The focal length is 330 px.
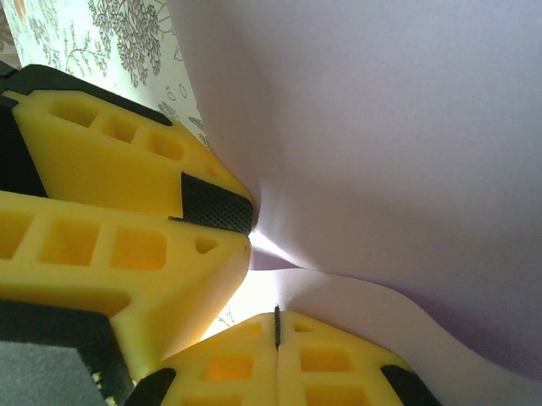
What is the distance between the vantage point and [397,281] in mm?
64

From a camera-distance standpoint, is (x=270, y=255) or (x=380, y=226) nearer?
(x=380, y=226)

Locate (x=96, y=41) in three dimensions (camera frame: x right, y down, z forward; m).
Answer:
(-0.091, -0.083, 0.167)

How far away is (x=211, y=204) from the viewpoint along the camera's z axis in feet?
0.305

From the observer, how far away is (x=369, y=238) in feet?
0.216

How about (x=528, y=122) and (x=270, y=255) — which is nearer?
(x=528, y=122)

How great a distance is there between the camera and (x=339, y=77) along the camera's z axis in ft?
0.199

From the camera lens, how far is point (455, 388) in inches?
2.37

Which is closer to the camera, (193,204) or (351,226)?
(351,226)

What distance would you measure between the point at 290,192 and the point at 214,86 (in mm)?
39

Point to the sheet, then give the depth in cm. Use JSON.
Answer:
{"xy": [381, 126], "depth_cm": 5.7}

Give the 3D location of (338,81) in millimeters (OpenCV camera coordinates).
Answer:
(12, -22, 61)

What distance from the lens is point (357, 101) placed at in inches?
2.32

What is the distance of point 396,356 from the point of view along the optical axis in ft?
0.216

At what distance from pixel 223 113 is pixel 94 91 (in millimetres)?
37

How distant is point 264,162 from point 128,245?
39mm

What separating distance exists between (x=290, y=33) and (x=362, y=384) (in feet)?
0.223

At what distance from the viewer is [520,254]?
46 millimetres
